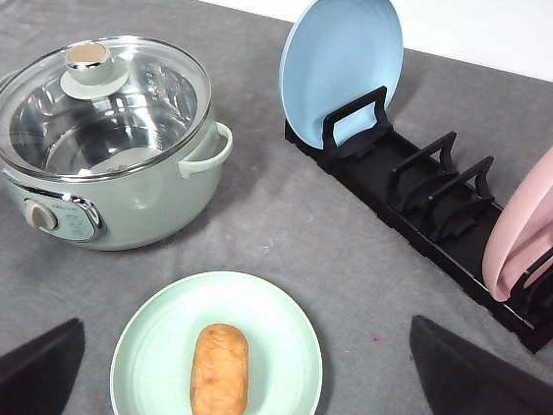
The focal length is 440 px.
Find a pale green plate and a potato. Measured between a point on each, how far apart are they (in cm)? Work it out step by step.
Pale green plate: at (150, 373), depth ≈ 43.7 cm
Potato: at (220, 358), depth ≈ 40.2 cm
Gap in the image plane ≈ 7.4 cm
Depth gap = 43.7 − 40.2 = 3.5 cm
Distance = √(gap in the image plane² + depth gap²) = √(7.4² + 3.5²) = 8.2 cm
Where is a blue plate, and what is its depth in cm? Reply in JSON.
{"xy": [342, 51], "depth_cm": 57.4}
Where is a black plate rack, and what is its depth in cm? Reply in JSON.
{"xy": [416, 192], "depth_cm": 55.0}
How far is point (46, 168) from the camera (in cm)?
54.1
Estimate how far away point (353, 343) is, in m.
0.46
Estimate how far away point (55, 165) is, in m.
0.56
